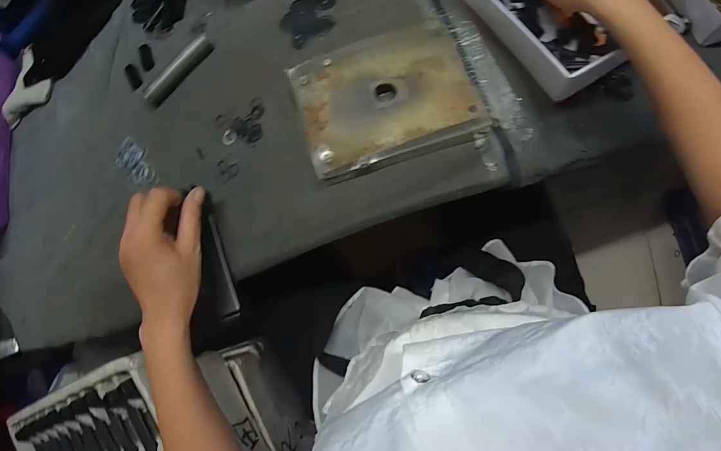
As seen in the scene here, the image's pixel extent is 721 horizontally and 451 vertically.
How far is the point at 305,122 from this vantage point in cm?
34.9

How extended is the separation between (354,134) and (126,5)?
40.4 cm

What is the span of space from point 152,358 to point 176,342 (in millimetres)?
30

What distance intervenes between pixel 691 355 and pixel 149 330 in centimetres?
37.2

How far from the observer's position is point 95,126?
40.4 centimetres

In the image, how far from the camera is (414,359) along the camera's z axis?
257mm

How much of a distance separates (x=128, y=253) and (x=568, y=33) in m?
0.44

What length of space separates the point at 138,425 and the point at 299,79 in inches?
18.41

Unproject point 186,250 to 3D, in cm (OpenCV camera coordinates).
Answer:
(-14.3, 1.8, 30.3)

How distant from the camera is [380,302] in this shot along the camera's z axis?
459mm

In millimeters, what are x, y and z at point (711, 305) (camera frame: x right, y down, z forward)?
(187, 39, 147)

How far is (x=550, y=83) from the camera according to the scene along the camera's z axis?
325 mm

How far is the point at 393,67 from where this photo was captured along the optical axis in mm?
340

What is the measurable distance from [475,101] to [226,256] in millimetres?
267

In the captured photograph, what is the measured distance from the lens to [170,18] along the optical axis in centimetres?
40.2

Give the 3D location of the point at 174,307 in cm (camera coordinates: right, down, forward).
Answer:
(-15.0, 6.2, 28.6)

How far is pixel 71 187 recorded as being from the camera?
0.40 m

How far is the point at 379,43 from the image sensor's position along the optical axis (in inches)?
13.60
